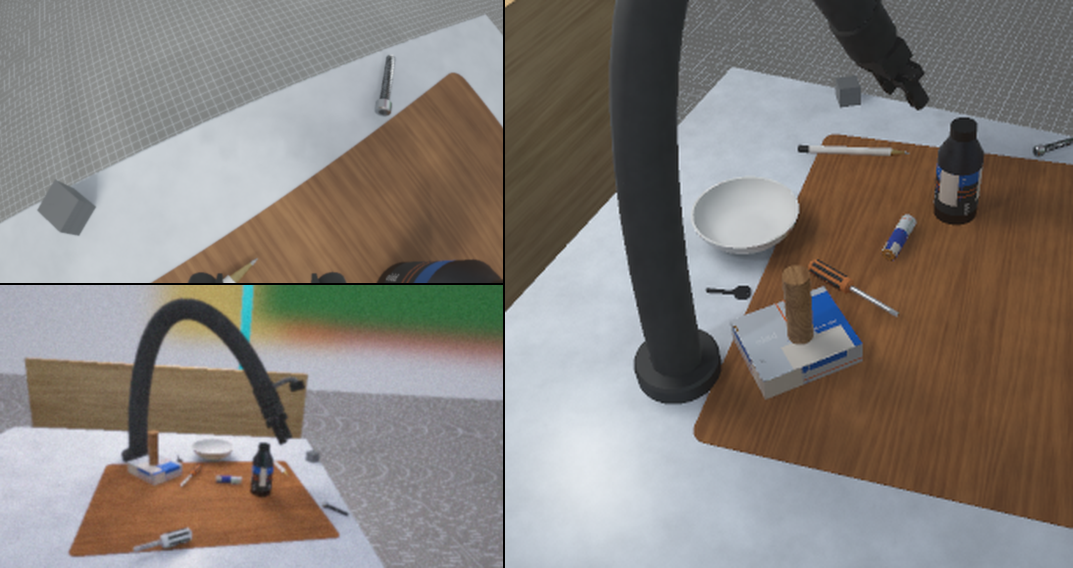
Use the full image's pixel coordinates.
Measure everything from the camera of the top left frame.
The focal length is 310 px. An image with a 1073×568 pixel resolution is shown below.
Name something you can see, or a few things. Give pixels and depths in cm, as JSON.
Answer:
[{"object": "bolt", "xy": [383, 102], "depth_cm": 25.5}, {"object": "block", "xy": [66, 209], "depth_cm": 20.9}]

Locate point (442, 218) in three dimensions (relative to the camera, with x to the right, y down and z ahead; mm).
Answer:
(164, 66, 231)

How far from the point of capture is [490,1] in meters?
1.19

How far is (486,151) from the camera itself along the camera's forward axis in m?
0.25

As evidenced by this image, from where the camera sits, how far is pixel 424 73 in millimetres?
284

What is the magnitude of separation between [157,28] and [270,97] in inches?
37.96

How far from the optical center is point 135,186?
246mm

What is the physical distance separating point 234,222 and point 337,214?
8.1 cm

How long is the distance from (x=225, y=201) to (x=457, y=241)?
0.20 meters

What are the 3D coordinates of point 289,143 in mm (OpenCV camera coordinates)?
(32, 2, 258)

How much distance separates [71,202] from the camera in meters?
0.21

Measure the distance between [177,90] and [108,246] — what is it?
2.640 feet

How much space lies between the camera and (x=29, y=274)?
217 millimetres

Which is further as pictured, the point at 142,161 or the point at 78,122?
the point at 78,122

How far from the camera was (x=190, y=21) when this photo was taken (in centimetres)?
109.0

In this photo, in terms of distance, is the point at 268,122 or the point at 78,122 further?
the point at 78,122

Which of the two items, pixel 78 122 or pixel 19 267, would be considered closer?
pixel 19 267

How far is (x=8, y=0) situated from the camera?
1.22 m
